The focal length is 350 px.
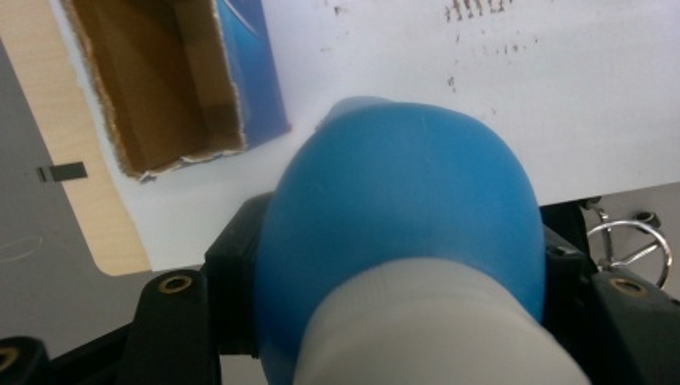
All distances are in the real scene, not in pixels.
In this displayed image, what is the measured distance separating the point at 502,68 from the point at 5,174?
1.46 m

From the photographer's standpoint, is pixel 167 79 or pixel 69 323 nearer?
pixel 167 79

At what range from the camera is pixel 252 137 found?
26.0 cm

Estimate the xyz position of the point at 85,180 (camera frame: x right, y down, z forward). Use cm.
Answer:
(-32.7, -1.6, 44.4)

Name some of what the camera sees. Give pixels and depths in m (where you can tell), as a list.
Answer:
- blue bottle (401, 241)
- open blue cardboard box (169, 89): 0.331 m

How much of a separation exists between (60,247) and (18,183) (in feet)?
0.79

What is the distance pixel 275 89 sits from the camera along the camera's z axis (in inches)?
14.33

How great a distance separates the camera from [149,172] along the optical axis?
258 mm

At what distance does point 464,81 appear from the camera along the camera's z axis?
1.257ft

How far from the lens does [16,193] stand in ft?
3.71

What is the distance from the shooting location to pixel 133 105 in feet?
0.89

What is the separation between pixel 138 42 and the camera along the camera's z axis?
0.29m

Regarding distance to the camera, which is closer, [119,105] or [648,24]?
[119,105]

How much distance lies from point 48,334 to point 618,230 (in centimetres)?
194.0

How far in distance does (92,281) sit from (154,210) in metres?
1.04

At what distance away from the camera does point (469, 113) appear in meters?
0.39

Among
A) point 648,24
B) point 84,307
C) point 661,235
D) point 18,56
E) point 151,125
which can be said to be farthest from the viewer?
point 84,307

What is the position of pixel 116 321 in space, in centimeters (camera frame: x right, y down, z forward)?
(-81.1, 46.6, 125.0)
